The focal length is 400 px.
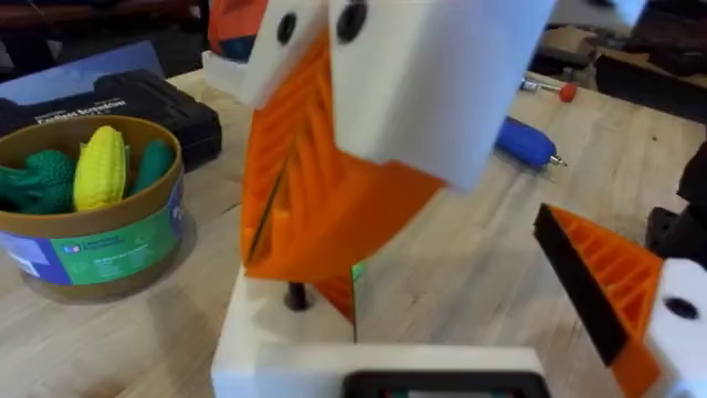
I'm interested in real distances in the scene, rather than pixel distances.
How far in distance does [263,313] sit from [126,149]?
0.872 feet

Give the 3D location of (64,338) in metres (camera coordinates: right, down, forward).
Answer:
(-0.207, 0.098, 0.292)

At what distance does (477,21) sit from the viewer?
0.289ft

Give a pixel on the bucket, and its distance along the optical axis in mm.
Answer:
[95, 239], 272 mm

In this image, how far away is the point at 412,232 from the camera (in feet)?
1.386

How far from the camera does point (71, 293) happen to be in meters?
0.307

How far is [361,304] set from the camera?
34.4 centimetres

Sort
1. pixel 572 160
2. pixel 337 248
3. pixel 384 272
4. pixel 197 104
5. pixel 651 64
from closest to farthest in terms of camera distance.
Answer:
pixel 337 248
pixel 384 272
pixel 197 104
pixel 572 160
pixel 651 64

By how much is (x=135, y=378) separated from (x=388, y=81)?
284 mm

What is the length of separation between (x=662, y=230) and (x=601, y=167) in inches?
6.01

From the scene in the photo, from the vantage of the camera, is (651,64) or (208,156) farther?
(651,64)

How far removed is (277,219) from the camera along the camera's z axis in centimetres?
13.0

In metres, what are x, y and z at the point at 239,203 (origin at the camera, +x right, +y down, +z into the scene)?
(-0.119, 0.001, 0.429)

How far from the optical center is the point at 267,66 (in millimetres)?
150

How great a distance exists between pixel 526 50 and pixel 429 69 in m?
0.030

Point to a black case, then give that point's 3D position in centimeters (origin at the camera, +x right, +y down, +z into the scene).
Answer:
(122, 94), at (-26.4, -12.5, 46.5)

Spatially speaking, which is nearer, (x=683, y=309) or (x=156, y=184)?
(x=683, y=309)

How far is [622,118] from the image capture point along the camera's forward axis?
72.9 centimetres

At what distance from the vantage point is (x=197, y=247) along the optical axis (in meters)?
0.374
